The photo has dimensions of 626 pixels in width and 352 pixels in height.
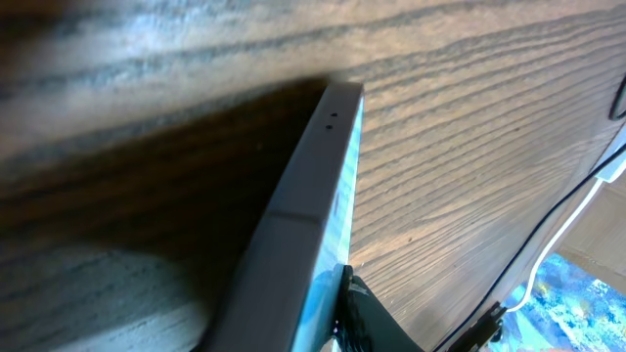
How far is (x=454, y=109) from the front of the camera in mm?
117

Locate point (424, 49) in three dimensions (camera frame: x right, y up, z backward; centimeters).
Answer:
(3.1, 3.6, -8.9)

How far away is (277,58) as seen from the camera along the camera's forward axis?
0.063 m

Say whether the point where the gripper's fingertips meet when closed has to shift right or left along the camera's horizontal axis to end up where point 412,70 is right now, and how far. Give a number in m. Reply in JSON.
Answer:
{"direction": "right", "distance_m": 0.029}

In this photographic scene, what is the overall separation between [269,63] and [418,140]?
2.66 inches

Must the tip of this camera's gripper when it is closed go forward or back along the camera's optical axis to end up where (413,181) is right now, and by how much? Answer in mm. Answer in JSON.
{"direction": "forward", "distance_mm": 31}

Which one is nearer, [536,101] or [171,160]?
[171,160]

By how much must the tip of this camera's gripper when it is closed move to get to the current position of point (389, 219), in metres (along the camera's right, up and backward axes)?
(0.032, 0.016, -0.035)

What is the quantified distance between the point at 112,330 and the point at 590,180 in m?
0.587

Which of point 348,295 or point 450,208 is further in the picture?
point 450,208

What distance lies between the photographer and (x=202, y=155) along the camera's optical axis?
6.4 centimetres

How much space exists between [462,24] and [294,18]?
0.060m

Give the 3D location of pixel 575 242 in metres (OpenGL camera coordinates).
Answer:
(0.681, -0.173, -0.819)

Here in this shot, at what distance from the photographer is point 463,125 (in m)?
0.127

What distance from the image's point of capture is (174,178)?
6.3 centimetres

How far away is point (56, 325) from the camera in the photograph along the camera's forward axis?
6.3 centimetres

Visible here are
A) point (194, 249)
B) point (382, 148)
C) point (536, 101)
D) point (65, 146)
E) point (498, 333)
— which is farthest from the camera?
point (498, 333)

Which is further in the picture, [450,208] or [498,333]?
[498,333]

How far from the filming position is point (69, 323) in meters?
0.065

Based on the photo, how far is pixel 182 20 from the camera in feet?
0.163

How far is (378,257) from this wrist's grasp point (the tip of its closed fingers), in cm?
5.6

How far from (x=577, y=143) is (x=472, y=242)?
15.4 centimetres

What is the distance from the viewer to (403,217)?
138 millimetres

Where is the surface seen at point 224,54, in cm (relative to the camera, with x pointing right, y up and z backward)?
(-1.6, 2.2, -5.6)

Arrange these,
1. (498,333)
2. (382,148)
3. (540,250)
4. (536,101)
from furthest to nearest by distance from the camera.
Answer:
(498,333)
(540,250)
(536,101)
(382,148)
